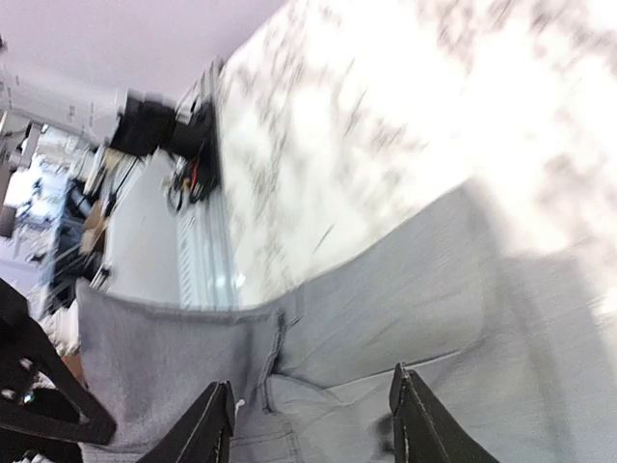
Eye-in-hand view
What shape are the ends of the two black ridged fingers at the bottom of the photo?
Narrow and tapered
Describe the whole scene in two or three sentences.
Grey fabric lies on a pale surface with a mottled, marble-like pattern, and the black tips of a gripper reach in from the bottom edge. The view is tilted, and parts of the photo are blurred. At the upper left, past the edge of the surface, there is some dark equipment and a cluttered background.
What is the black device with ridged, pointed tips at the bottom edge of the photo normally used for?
Gripping and picking things up
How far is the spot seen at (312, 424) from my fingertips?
Around 18.5 cm
